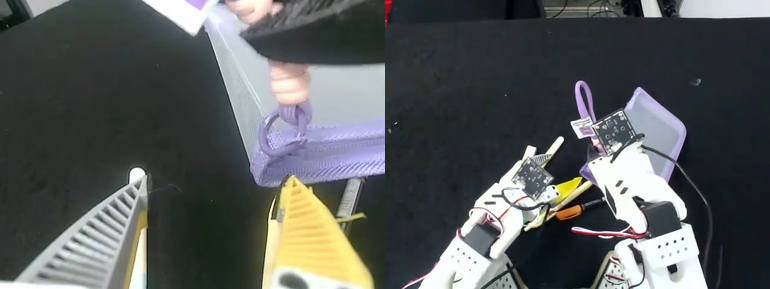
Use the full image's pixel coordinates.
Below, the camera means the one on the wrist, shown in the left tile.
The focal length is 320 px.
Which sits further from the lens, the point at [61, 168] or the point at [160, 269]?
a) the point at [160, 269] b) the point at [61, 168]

b) the point at [61, 168]

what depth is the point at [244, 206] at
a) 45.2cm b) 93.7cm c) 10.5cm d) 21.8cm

d) 21.8cm

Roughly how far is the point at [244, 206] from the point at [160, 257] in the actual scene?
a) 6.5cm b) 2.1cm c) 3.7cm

a) 6.5cm

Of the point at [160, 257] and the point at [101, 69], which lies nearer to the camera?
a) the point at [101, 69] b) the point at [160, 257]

b) the point at [160, 257]

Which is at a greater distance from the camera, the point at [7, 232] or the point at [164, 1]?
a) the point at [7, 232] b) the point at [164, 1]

a) the point at [7, 232]

